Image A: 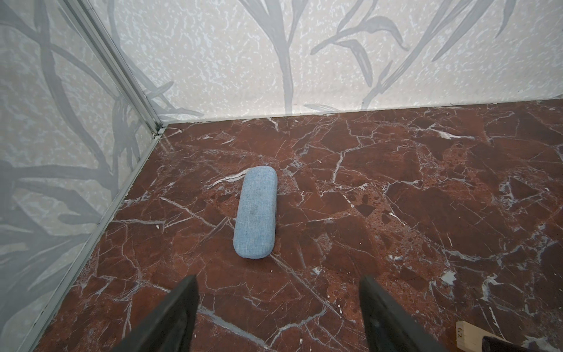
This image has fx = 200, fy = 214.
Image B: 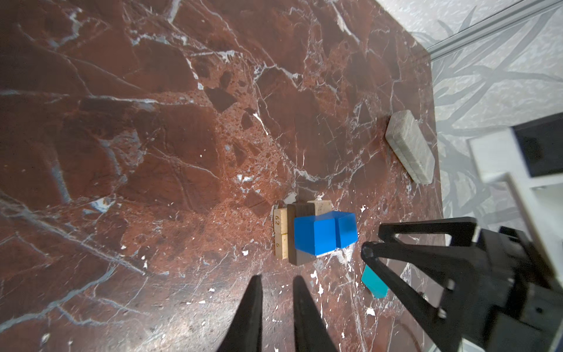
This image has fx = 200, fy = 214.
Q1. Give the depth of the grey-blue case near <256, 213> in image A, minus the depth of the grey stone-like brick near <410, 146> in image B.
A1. -7.9 cm.

